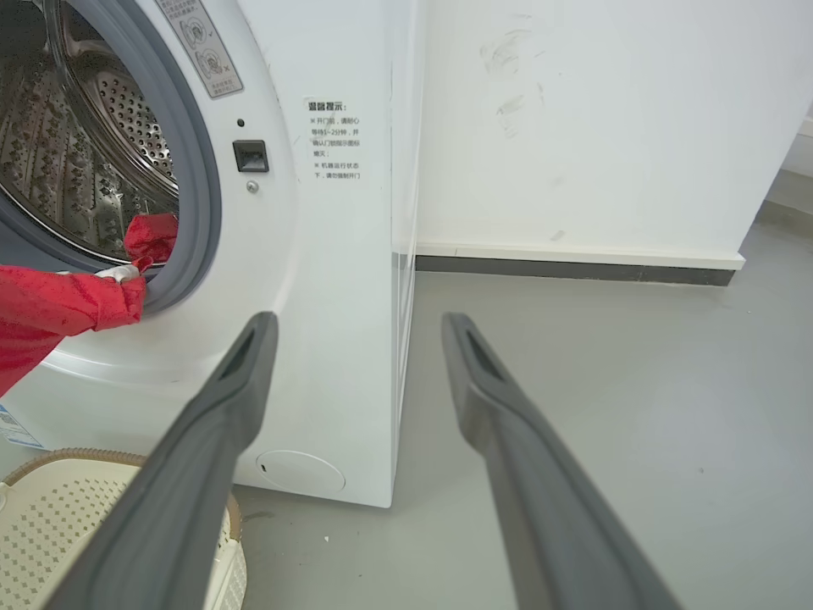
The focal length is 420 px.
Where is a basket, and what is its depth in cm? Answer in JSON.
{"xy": [60, 492], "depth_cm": 50.6}
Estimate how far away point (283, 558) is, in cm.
52.2
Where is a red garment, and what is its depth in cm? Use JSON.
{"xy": [154, 227], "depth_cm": 46.1}
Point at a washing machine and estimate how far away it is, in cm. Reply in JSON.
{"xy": [30, 121], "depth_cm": 58.0}
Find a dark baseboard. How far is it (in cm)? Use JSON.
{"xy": [428, 263], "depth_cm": 99.9}
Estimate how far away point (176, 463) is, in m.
0.069
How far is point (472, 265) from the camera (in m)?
0.976
